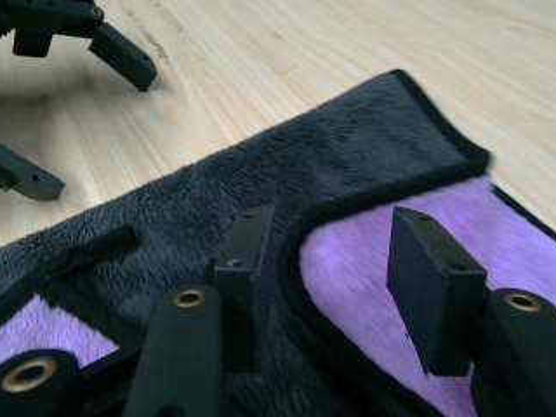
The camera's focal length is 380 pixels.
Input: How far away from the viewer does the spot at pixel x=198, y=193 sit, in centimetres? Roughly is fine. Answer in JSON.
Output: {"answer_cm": 18}
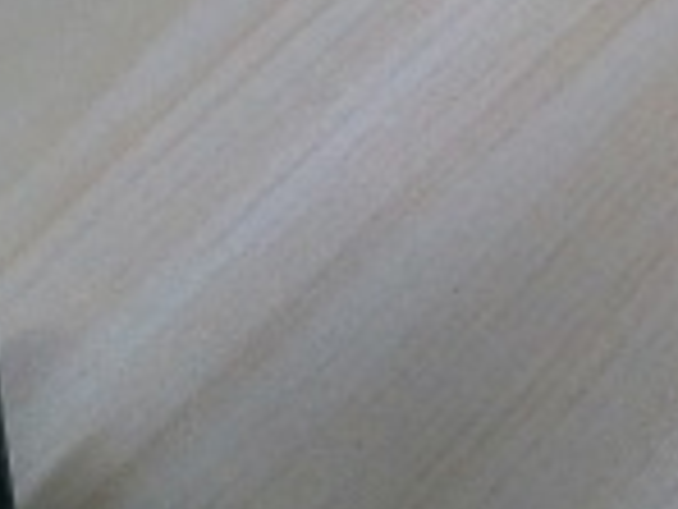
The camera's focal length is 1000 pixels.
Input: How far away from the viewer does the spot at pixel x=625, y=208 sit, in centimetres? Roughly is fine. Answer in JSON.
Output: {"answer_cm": 11}
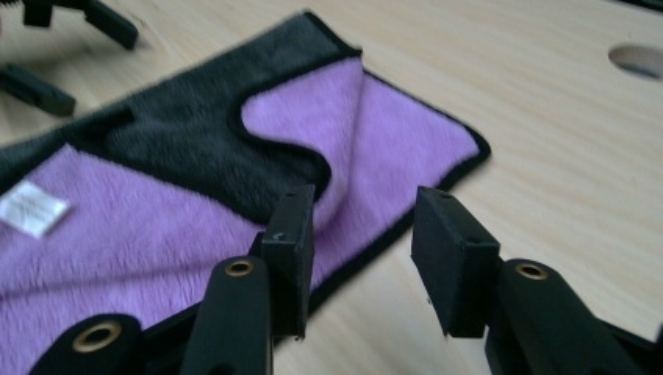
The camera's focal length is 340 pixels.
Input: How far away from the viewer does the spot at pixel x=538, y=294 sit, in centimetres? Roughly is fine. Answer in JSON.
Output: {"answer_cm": 6}
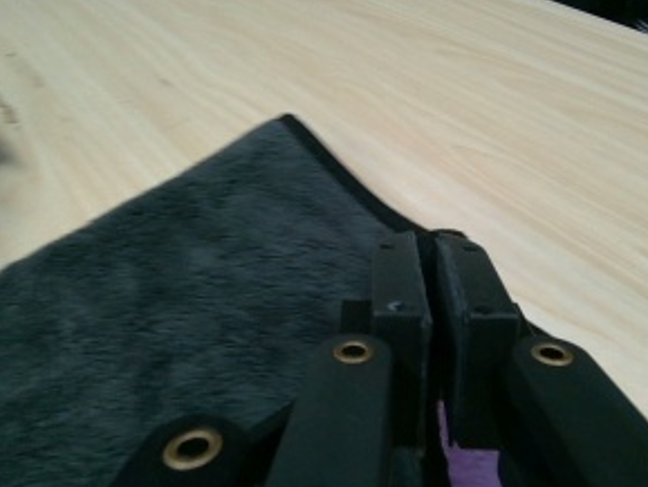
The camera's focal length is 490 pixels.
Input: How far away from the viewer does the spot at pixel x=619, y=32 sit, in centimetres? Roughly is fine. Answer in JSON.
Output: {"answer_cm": 30}
